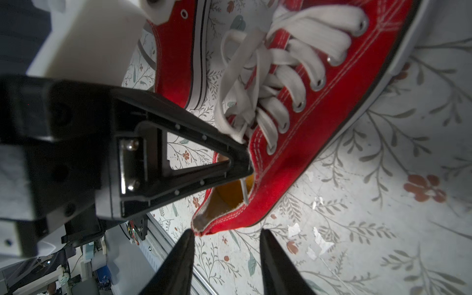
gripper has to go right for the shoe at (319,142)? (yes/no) Yes.
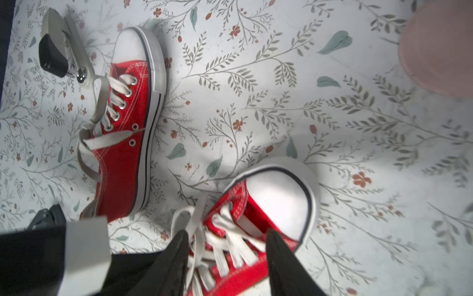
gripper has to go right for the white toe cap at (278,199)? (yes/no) Yes.
